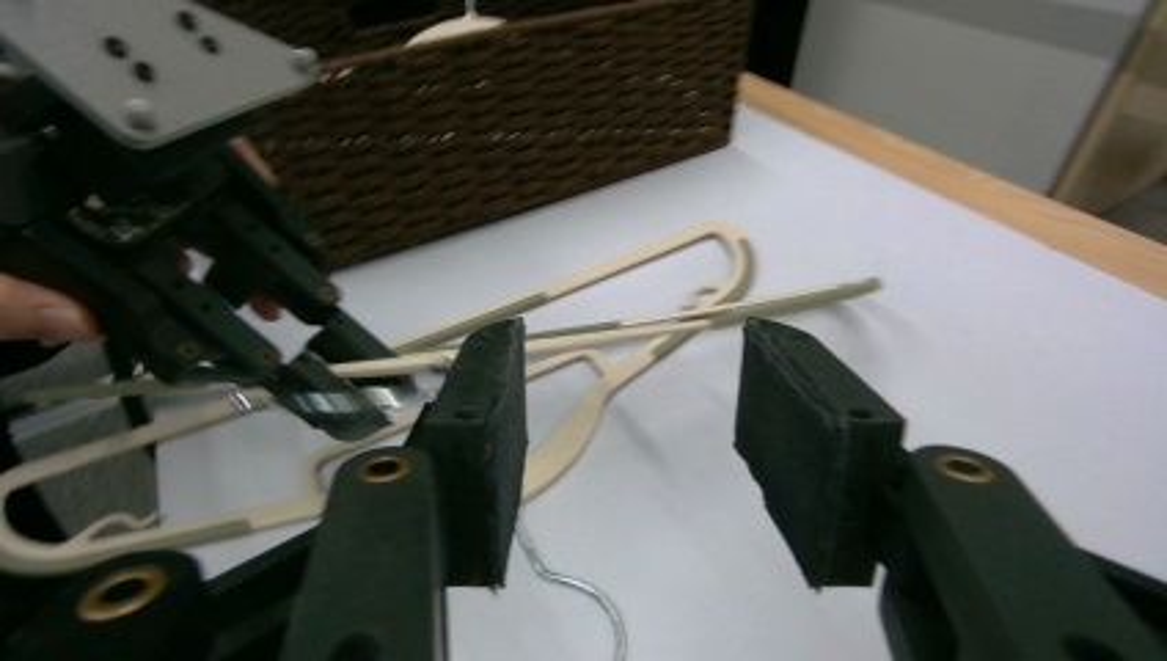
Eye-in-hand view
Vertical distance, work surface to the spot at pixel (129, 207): 14.0 cm.
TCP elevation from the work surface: 14.4 cm.
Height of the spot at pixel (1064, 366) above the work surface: 0.0 cm.
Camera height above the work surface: 22.6 cm.
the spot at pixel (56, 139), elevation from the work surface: 16.3 cm.
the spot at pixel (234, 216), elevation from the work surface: 12.2 cm.
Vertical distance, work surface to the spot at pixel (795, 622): 0.0 cm.
